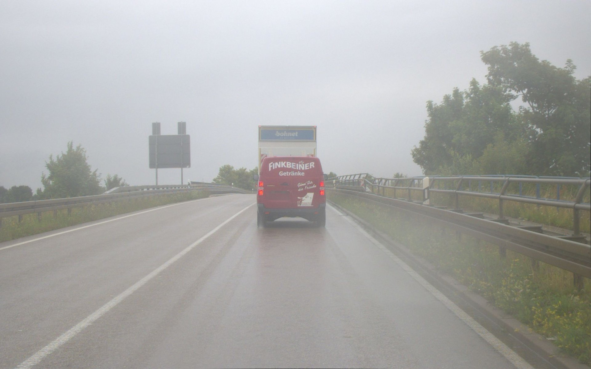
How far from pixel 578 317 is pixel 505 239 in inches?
144

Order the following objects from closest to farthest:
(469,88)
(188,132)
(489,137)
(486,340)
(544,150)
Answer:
(486,340) < (544,150) < (489,137) < (469,88) < (188,132)

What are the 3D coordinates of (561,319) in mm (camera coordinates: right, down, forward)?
(2203, 1134, 8674)

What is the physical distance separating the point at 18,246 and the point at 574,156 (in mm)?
21855

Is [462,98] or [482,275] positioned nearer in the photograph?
[482,275]

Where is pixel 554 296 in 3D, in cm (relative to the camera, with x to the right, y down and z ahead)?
(276, 122, 1116)

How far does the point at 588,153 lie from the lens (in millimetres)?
37094

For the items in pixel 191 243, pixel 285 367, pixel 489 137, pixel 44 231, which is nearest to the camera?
pixel 285 367

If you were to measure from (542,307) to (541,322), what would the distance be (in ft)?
3.66

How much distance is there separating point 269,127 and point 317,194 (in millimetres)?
18458

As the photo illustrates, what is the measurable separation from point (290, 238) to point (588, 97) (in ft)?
48.7

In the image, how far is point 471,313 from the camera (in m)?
11.2

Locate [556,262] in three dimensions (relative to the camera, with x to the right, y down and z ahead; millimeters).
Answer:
(2646, 817, 10616)

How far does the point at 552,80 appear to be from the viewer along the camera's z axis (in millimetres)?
37137

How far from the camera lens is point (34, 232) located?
2418 centimetres

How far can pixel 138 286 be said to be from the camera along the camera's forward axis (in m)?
13.3

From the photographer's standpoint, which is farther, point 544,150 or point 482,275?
point 544,150

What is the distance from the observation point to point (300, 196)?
1075 inches

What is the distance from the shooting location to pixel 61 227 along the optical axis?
26638 mm

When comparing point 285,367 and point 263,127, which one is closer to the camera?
point 285,367

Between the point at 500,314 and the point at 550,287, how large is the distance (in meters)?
1.54

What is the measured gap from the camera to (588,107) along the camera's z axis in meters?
36.9

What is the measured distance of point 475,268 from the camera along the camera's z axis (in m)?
14.0
